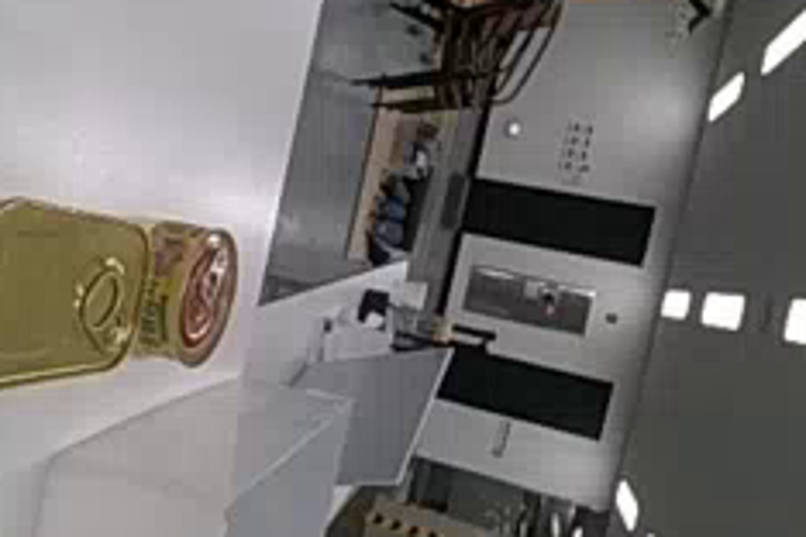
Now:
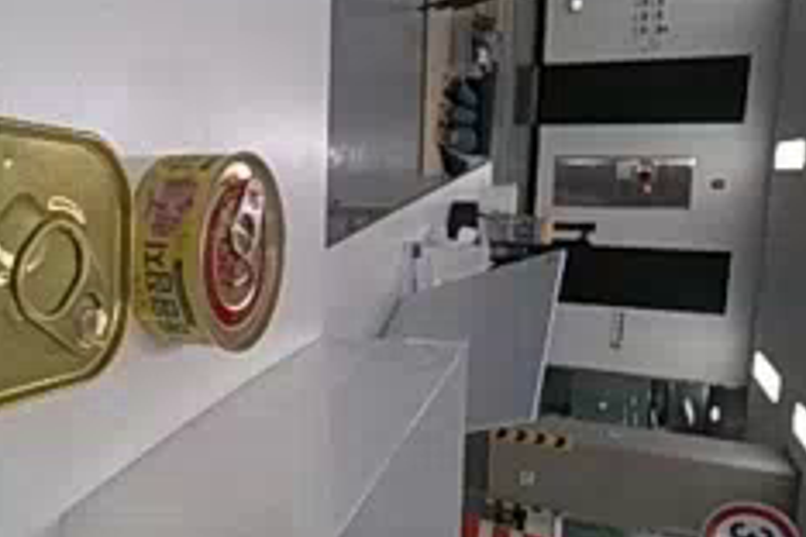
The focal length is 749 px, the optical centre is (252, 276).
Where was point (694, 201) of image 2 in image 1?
[588, 330]
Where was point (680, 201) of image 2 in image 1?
[576, 327]
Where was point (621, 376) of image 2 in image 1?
[497, 483]
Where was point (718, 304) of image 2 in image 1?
[594, 430]
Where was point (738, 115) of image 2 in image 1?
[638, 259]
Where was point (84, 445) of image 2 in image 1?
[71, 410]
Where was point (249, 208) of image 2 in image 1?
[216, 268]
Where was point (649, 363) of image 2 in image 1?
[524, 474]
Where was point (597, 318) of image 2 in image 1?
[485, 423]
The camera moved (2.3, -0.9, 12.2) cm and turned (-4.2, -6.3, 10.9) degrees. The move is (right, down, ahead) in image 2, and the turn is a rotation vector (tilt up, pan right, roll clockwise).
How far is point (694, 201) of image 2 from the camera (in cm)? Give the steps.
Same point in image 1: (588, 330)
Lens distortion: small
Without the rotation = (588, 330) rotated by (4.2, 6.3, -10.9) degrees = (691, 200)
Shift in x = 691 - 694 = -3 px, too small to triangulate
Depth by eye ≈ 894.8 cm
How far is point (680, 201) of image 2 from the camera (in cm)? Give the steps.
Same point in image 1: (576, 327)
Lens distortion: small
Without the rotation = (576, 327) rotated by (4.2, 6.3, -10.9) degrees = (678, 200)
Shift in x = 678 - 680 = -2 px, too small to triangulate
Depth by eye ≈ 901.9 cm
